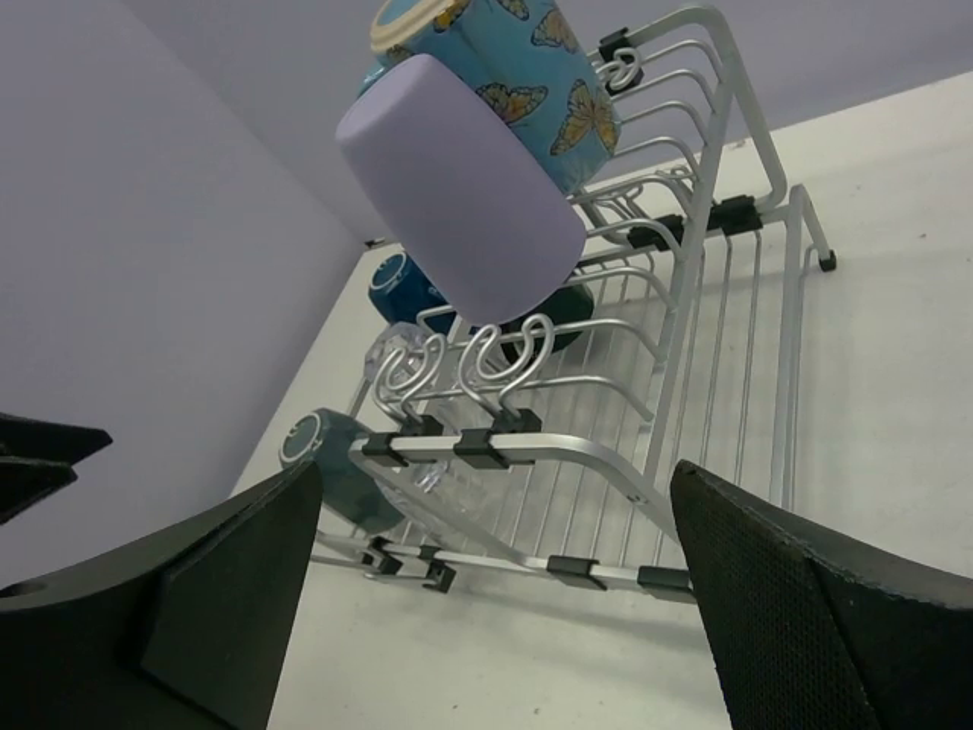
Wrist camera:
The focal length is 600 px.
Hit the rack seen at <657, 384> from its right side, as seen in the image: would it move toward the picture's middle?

yes

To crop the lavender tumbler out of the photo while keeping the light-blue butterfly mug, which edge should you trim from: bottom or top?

bottom

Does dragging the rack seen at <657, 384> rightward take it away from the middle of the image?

yes

